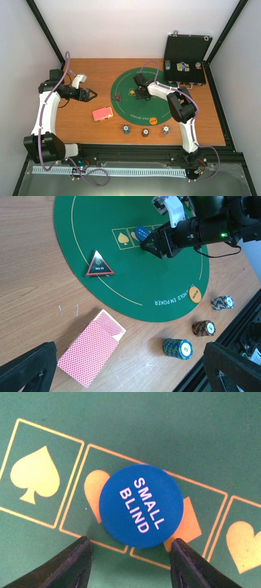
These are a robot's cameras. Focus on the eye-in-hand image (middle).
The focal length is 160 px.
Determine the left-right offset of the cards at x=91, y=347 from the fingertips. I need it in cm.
left: 6.4 cm
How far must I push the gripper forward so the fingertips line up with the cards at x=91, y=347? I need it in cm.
~13.5 cm
